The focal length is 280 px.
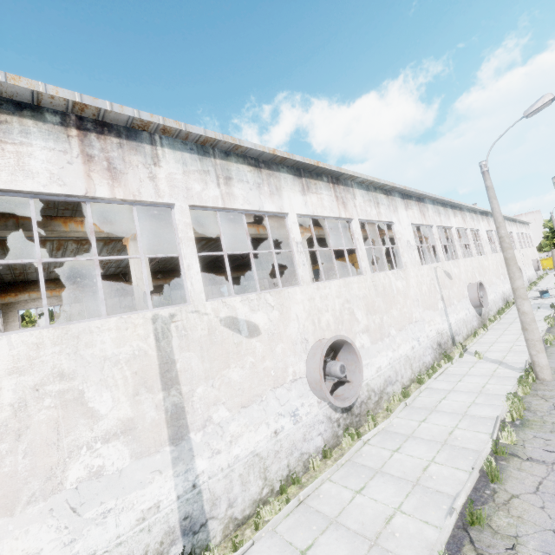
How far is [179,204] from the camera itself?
7223mm

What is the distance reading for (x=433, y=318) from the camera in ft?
52.1

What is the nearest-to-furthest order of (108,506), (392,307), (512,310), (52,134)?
(108,506) → (52,134) → (392,307) → (512,310)

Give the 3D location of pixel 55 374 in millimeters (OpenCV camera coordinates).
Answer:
(-3995, 1737, 4984)

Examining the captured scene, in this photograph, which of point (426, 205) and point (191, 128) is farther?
point (426, 205)

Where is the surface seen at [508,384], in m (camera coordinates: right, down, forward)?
(9.12, 4.22, 10.95)

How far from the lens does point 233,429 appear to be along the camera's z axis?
692 cm

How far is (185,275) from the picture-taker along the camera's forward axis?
709 centimetres

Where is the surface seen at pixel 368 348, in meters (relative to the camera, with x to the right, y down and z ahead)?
(3.72, 2.88, 11.30)

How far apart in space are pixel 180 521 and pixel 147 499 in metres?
0.92

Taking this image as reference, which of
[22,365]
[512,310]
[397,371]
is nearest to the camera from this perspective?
[22,365]

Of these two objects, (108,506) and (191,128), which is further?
(191,128)

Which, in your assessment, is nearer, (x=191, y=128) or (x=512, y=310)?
(x=191, y=128)

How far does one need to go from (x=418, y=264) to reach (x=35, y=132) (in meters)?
16.9

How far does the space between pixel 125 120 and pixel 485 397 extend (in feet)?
47.3

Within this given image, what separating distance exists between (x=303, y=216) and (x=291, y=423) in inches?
278

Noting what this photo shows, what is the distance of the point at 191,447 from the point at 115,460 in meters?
1.50

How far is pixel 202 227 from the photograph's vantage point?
10.8 m

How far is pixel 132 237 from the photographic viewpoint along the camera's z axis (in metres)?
8.91

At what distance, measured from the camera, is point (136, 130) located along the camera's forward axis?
6.88 m

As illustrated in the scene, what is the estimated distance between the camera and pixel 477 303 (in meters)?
20.5

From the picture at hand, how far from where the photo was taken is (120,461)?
534 cm

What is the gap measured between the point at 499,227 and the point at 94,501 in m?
15.1
